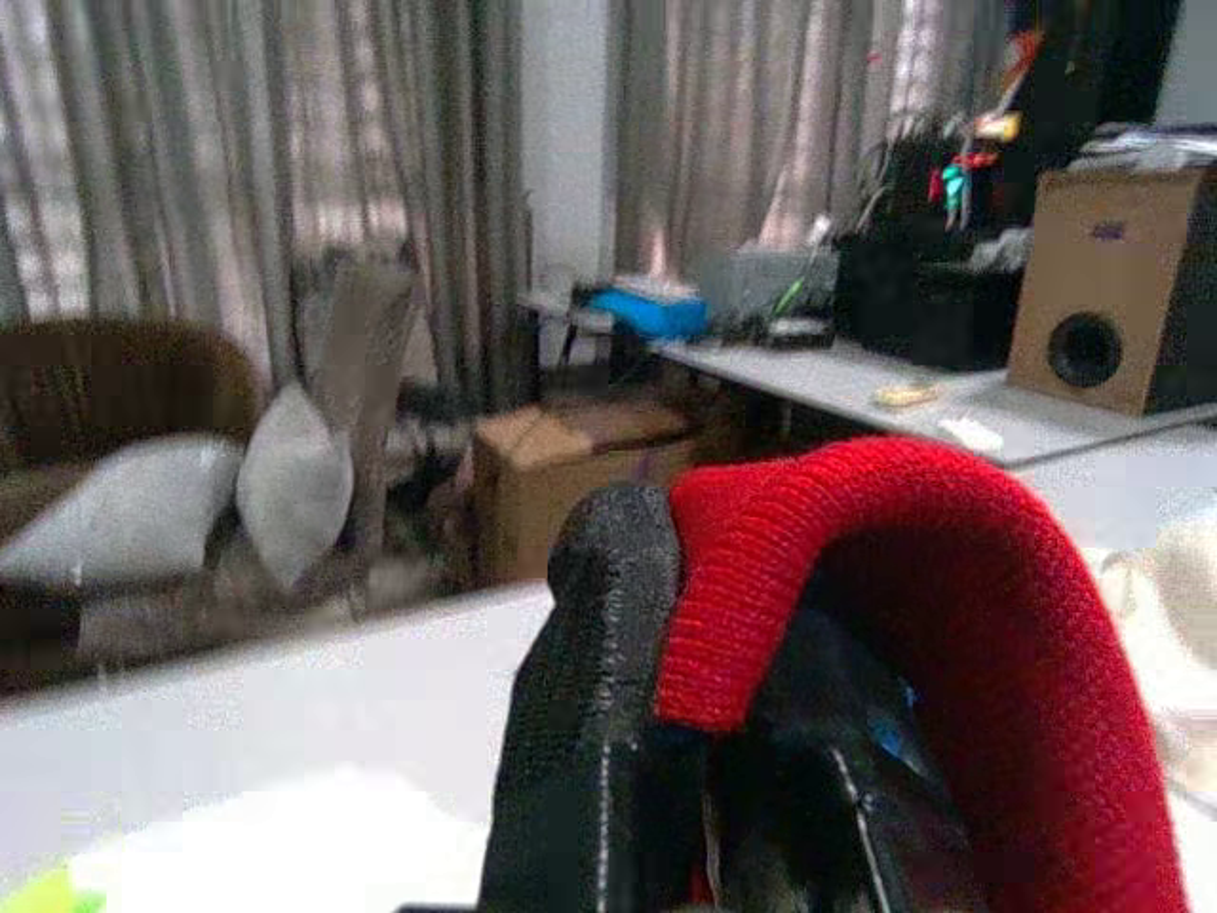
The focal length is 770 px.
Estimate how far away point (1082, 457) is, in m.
0.891
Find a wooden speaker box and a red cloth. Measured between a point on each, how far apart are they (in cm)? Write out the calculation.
Wooden speaker box: pixel (1117, 305), depth ≈ 104.4 cm
Red cloth: pixel (974, 594), depth ≈ 6.8 cm
Gap in the image plane ≈ 68.7 cm
Depth gap = 104.4 - 6.8 = 97.6 cm
Distance = √(gap in the image plane² + depth gap²) = √(68.7² + 97.6²) = 119.4 cm
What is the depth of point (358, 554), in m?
1.210
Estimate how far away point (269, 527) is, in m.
1.133
